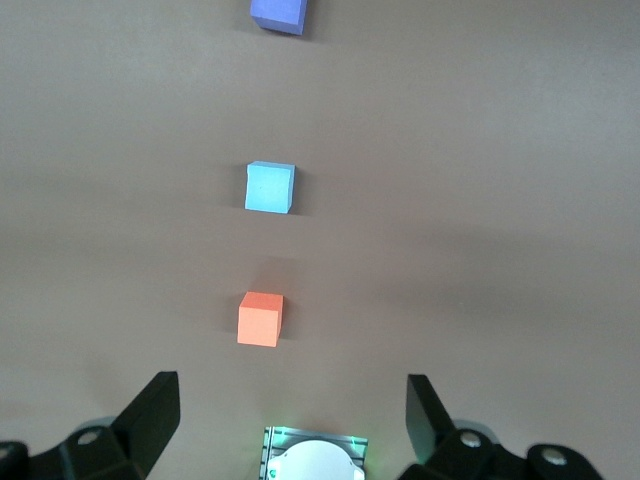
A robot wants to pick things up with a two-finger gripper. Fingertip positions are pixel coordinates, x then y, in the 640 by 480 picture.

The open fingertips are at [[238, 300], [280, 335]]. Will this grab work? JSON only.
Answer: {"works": true}

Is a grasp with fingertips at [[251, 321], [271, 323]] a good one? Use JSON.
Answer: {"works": false, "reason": "too_narrow"}

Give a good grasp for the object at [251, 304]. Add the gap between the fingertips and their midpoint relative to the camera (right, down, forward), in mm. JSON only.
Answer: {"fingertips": [[236, 315], [286, 320]], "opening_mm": 80, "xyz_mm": [-98, 122, 621]}

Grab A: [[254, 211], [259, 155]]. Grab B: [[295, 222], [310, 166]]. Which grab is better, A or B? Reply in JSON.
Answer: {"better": "A", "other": "slips"}

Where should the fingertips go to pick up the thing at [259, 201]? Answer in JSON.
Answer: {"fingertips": [[244, 183], [298, 188]]}

